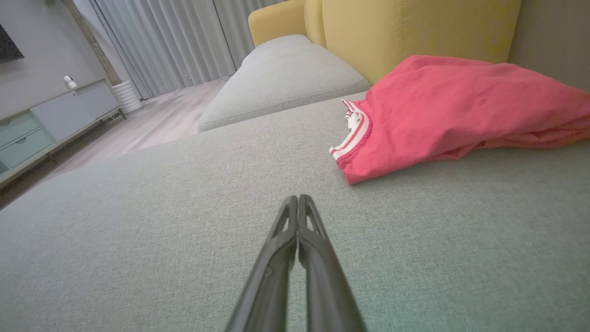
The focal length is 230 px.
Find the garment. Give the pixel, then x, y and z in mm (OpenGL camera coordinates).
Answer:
[451, 106], at (148, 74, -211)

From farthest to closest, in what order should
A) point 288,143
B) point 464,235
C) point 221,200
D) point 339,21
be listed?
1. point 339,21
2. point 288,143
3. point 221,200
4. point 464,235

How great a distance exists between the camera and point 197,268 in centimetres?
19.9

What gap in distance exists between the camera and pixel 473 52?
21.11 inches

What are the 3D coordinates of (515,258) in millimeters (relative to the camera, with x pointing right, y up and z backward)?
(153, -52, -152)

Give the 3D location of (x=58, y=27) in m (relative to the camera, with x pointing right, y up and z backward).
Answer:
(-2.681, 1.774, -2.378)

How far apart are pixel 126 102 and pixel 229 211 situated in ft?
12.046

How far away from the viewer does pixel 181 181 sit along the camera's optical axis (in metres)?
0.305

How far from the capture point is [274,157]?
0.977 feet

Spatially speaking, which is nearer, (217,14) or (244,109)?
(244,109)

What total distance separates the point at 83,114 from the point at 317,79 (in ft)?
8.974

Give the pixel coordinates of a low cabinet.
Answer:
(51, 124)

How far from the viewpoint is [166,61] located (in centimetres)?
344.1

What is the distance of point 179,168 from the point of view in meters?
0.337

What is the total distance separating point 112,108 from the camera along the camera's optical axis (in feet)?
8.701

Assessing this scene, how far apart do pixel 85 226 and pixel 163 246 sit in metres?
0.148

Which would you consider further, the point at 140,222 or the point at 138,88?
the point at 138,88

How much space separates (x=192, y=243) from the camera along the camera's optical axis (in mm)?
219

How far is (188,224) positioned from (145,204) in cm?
9.2
